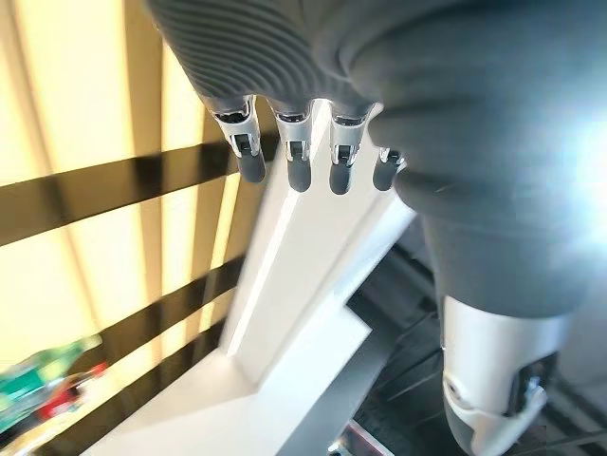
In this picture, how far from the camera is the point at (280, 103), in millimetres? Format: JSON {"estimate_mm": 105}
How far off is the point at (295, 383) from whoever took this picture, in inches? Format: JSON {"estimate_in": 48.0}
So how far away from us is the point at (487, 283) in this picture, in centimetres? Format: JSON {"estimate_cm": 6.7}
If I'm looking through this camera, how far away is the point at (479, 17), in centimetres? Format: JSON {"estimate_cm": 4.5}
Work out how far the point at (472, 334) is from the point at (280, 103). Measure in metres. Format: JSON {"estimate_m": 0.095}
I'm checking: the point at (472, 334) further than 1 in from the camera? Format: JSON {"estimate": true}
